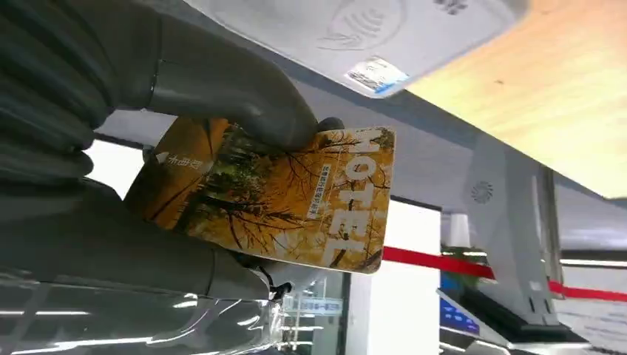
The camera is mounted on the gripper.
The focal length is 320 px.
1. What is the distance between the camera and the white sensor near column 370, row 30?
13 cm
2. Next: the point at column 407, row 331 or the point at column 449, row 130, which is closer to the camera?
the point at column 449, row 130
3. depth from camera for the point at column 400, row 289
335 cm
4. I want the one farther from the camera, the point at column 332, row 103 or the point at column 415, row 225.
the point at column 415, row 225
5. Which of the point at column 369, row 103 or the point at column 424, row 310 is the shorter distance from the camera?
the point at column 369, row 103
